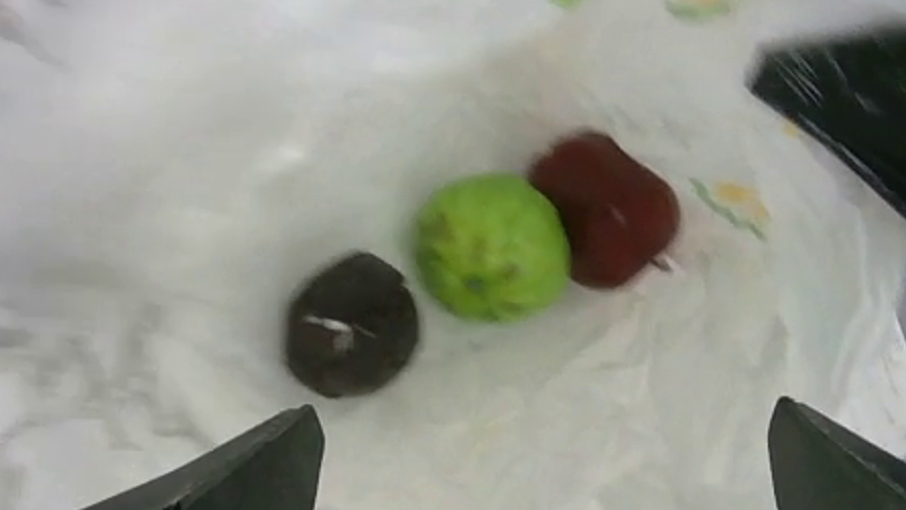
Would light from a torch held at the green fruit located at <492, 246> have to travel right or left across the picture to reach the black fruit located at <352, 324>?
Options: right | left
left

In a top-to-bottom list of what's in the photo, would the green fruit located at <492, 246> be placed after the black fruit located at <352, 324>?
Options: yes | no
no

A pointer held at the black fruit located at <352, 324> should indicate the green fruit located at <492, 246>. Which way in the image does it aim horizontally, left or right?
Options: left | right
right

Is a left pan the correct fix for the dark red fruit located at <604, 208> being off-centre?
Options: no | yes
no

